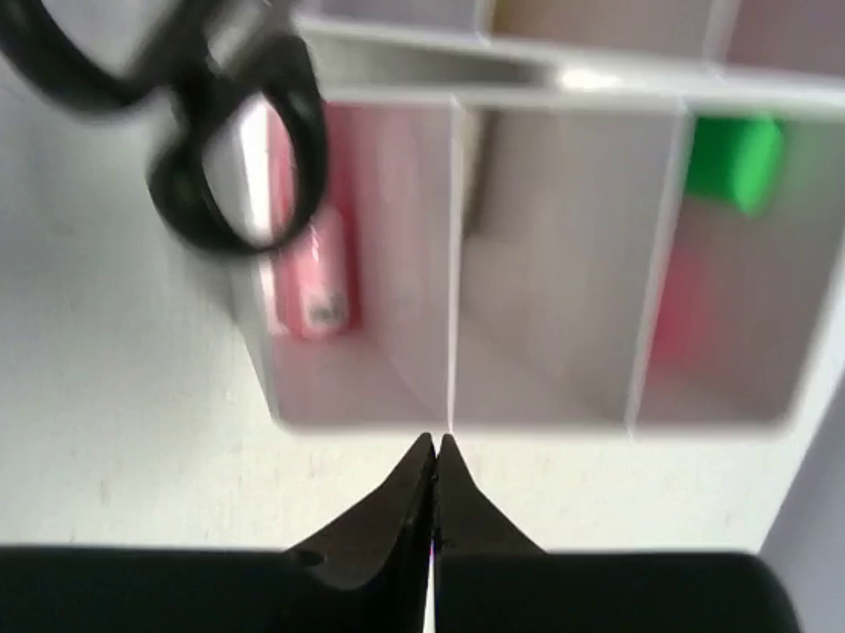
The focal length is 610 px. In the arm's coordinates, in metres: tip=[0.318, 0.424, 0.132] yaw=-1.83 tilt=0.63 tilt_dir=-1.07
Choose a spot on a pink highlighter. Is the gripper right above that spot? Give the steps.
Pink highlighter: pixel (311, 270)
Where the gripper would land: (321, 314)
Gap right in the image ≈ -0.003 m
Gap up in the image ≈ 0.018 m
Image right, in the arm's axes = (cos(yaw), sin(yaw)) = (cos(-1.83), sin(-1.83)) = (-0.256, -0.967)
Image up, in the arm's axes = (-sin(yaw), cos(yaw)) = (0.967, -0.256)
Move = gap right × image right + gap up × image up = -0.003 × (-0.256, -0.967) + 0.018 × (0.967, -0.256) = (0.018, -0.002) m
New position = tip + move = (0.318, 0.424) + (0.018, -0.002) = (0.336, 0.422) m
Distance to move = √(0.018² + (-0.002)²) = 0.018 m
Lined up (within 0.02 m)? 0.018 < 0.02, so yes
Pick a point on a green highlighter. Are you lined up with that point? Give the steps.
Green highlighter: pixel (734, 160)
Where the gripper would land: (321, 314)
Gap right in the image ≈ 0.095 m
Gap up in the image ≈ 0.062 m
Image right, in the arm's axes = (cos(yaw), sin(yaw)) = (cos(-1.83), sin(-1.83)) = (-0.256, -0.967)
Image up, in the arm's axes = (-sin(yaw), cos(yaw)) = (0.967, -0.256)
Move = gap right × image right + gap up × image up = 0.095 × (-0.256, -0.967) + 0.062 × (0.967, -0.256) = (0.036, -0.108) m
New position = tip + move = (0.318, 0.424) + (0.036, -0.108) = (0.354, 0.316) m
Distance to move = √(0.036² + (-0.108)²) = 0.114 m
Lined up (within 0.02 m)? 0.114 ≥ 0.02, so no
